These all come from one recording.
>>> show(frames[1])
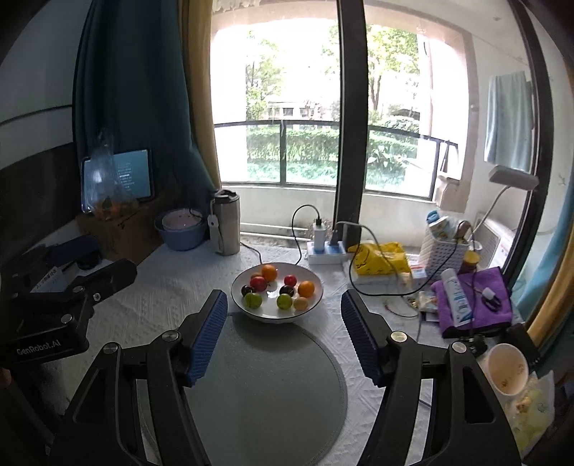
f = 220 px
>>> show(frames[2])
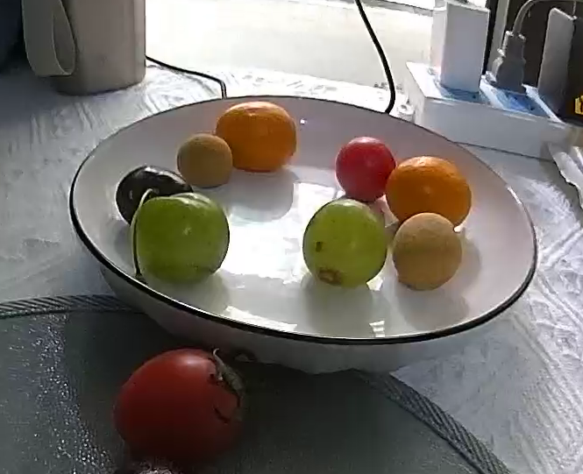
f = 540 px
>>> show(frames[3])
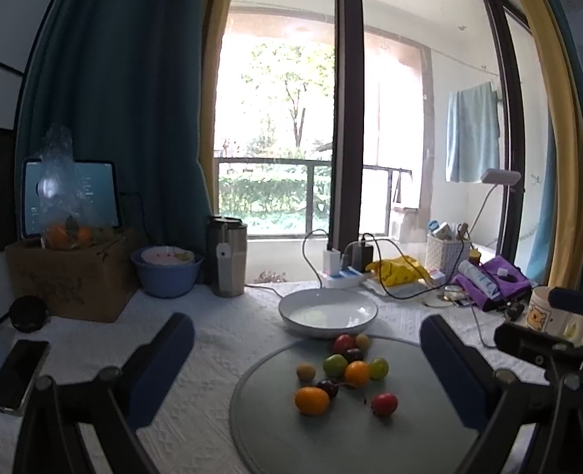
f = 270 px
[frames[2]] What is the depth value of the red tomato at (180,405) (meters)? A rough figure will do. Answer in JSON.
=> {"value_m": 0.12}
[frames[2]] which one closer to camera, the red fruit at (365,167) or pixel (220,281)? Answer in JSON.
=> {"value": "pixel (220,281)"}
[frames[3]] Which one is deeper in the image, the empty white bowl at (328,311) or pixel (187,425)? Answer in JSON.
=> {"value": "empty white bowl at (328,311)"}
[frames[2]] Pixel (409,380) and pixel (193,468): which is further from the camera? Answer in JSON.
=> {"value": "pixel (409,380)"}
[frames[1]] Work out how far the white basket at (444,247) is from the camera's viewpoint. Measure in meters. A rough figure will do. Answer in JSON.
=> {"value_m": 0.39}
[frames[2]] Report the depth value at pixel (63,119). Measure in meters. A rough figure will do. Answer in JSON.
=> {"value_m": 0.31}
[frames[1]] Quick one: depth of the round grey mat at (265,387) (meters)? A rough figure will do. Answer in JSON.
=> {"value_m": 0.26}
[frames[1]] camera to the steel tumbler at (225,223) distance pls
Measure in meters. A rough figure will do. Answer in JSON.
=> {"value_m": 0.53}
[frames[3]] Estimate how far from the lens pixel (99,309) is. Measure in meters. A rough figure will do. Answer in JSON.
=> {"value_m": 0.38}
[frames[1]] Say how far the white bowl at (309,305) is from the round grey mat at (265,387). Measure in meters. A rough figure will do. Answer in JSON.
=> {"value_m": 0.18}
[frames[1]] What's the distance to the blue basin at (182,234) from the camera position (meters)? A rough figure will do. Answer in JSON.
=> {"value_m": 0.53}
